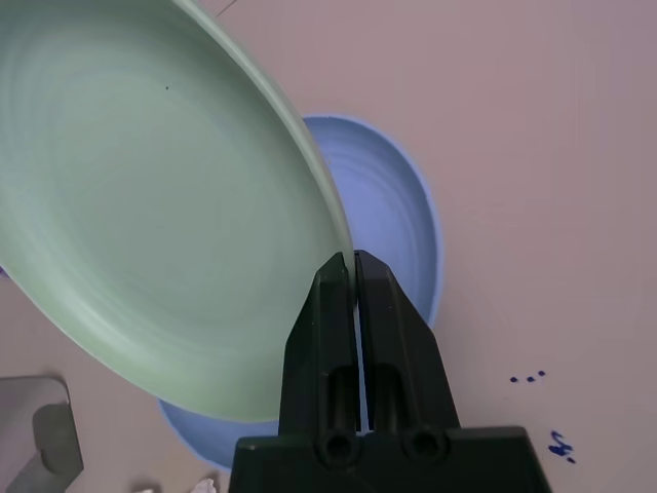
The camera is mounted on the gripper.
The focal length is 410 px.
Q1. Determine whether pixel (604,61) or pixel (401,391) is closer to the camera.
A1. pixel (401,391)

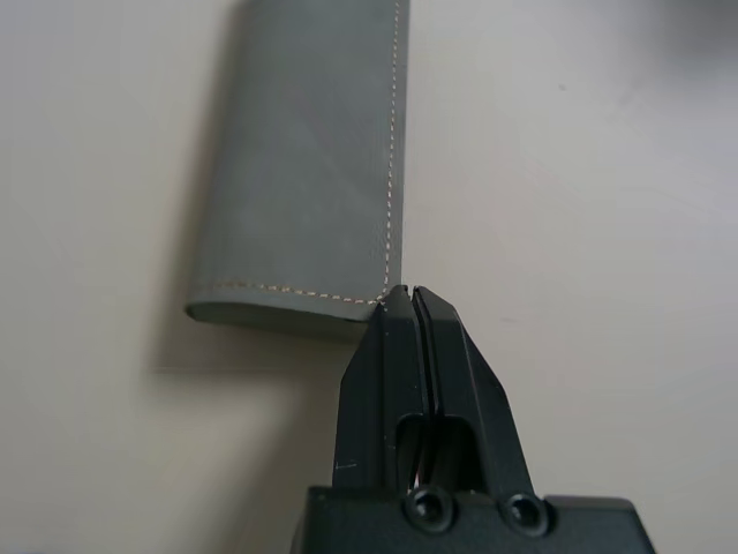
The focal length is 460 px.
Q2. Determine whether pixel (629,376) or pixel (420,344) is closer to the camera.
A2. pixel (420,344)

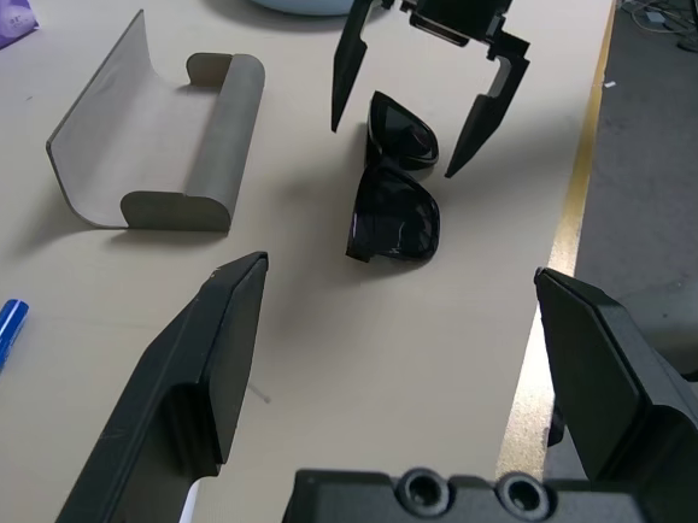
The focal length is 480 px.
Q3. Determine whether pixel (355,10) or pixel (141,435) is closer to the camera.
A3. pixel (141,435)

